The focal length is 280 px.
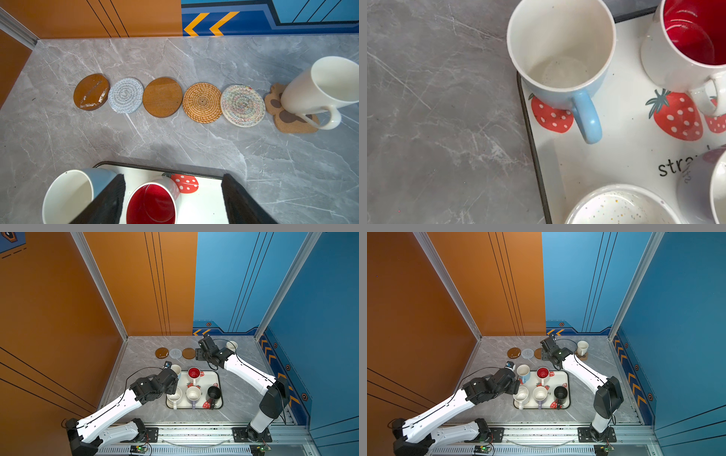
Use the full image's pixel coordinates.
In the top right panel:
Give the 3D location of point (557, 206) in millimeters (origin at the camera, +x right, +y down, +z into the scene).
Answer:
(11, 88, 278)

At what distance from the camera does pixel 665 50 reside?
233 millimetres

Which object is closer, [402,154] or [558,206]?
[558,206]

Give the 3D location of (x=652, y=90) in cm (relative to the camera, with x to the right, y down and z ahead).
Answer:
(11.7, -2.1, 29.8)

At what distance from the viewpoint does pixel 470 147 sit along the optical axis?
0.313 m

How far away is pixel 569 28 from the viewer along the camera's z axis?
0.264 meters

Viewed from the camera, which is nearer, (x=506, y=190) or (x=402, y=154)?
(x=506, y=190)

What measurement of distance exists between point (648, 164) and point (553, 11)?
0.171 meters

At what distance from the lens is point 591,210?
27.0cm

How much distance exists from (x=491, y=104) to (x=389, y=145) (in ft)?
0.387

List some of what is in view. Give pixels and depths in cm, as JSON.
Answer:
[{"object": "light blue cup", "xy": [561, 38], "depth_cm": 28.0}, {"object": "red-inside cup", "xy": [709, 16], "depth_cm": 26.8}]

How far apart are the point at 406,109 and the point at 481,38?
0.113 metres

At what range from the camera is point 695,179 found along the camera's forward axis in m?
0.228

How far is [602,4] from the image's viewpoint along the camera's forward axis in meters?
0.213

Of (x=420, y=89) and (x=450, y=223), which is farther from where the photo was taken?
(x=420, y=89)

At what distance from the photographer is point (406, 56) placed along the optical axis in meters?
0.345

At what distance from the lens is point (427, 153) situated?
317 millimetres

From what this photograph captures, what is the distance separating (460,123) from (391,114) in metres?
0.080
